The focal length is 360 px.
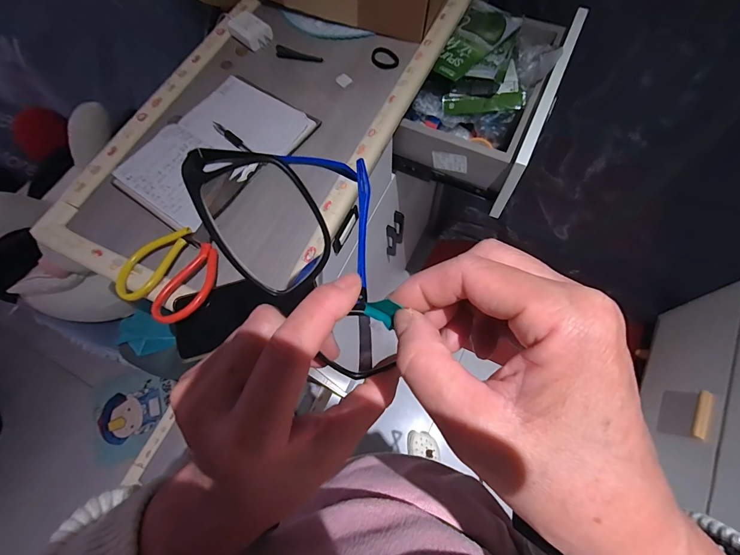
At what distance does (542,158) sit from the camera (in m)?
1.139

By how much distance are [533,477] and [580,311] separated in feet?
0.180

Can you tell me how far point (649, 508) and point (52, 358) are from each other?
1.819 m

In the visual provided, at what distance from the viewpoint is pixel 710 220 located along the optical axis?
108.9 centimetres

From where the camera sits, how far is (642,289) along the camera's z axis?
1.278 meters

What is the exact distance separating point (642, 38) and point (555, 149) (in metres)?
0.314

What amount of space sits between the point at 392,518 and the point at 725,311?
1204 millimetres

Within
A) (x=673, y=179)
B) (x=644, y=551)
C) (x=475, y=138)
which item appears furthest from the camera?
(x=673, y=179)

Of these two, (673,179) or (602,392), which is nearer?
(602,392)

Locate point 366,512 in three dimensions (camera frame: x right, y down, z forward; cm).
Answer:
(-0.3, 19.3, 29.7)

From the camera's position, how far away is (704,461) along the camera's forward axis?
87.3 centimetres

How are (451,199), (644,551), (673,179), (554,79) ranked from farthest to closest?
(451,199) > (673,179) > (554,79) > (644,551)

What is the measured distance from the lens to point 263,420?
0.138 m

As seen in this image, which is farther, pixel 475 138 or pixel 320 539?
pixel 475 138

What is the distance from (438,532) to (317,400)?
68.0 centimetres

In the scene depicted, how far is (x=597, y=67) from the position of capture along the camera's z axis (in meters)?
0.957

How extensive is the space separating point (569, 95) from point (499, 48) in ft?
1.617

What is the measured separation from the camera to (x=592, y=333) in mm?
114

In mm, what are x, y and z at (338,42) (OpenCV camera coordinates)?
(-54, -402, 621)

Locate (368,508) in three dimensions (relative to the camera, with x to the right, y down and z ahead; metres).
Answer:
(-0.001, 0.193, 0.304)

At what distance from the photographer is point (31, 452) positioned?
1347 mm

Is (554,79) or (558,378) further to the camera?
(554,79)

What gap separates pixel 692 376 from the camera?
3.350 feet
